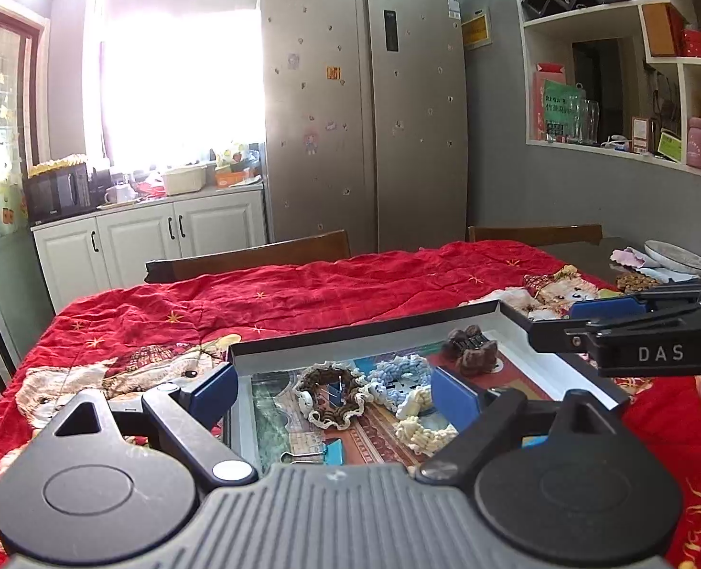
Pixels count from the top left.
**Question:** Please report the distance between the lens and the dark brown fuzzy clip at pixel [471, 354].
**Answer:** I'd say 31.7 centimetres.

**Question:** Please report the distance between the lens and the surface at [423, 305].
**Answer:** I'd say 48.6 centimetres.

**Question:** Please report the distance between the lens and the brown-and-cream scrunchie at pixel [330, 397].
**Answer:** I'd say 29.3 centimetres.

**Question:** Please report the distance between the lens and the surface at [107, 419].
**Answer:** I'd say 7.0 centimetres.

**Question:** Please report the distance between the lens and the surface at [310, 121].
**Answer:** I'd say 129.2 centimetres.

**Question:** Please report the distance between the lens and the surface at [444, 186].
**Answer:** I'd say 155.0 centimetres.

